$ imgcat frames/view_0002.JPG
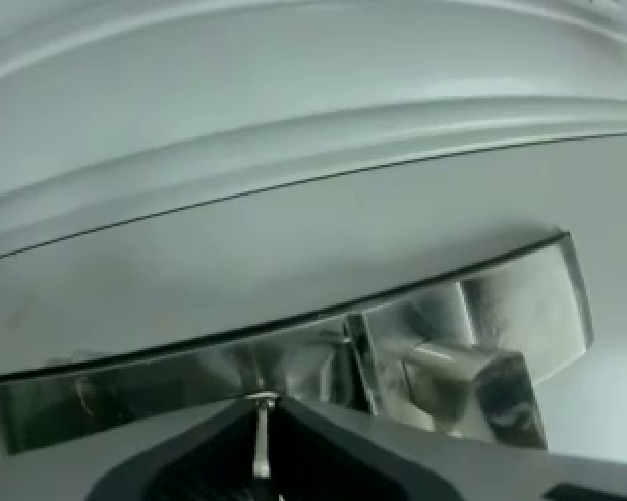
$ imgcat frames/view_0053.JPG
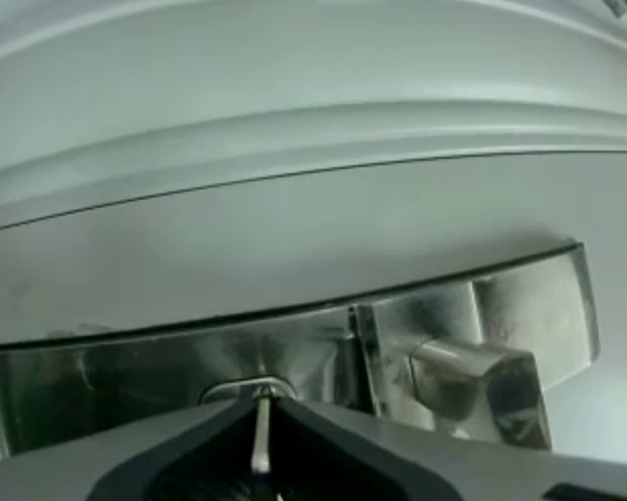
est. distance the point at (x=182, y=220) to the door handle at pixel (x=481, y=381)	12 cm
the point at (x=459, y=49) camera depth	15 cm
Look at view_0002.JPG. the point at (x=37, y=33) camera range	10 cm
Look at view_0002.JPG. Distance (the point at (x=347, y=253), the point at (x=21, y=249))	15 cm
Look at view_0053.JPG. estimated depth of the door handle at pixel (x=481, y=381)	8 cm
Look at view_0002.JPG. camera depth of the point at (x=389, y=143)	15 cm
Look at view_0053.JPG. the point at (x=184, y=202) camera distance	12 cm
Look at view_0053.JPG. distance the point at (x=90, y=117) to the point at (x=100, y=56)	3 cm
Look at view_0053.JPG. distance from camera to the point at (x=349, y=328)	12 cm
